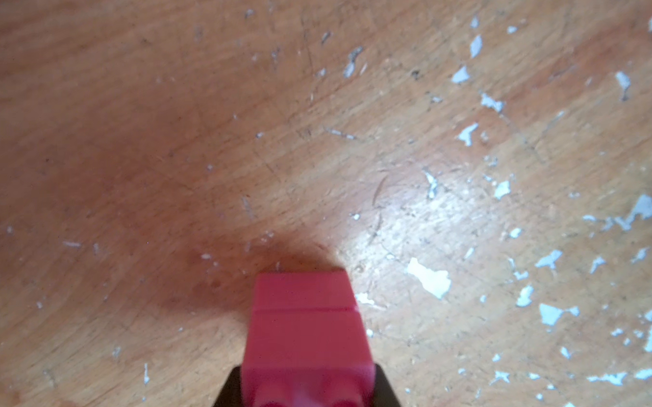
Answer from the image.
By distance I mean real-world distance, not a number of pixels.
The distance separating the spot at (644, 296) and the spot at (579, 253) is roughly 3.8cm.
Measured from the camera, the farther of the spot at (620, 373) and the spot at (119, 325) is the spot at (620, 373).
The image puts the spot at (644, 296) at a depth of 13.4cm.
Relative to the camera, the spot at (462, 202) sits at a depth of 11.0cm.
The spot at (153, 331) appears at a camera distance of 11.0cm.
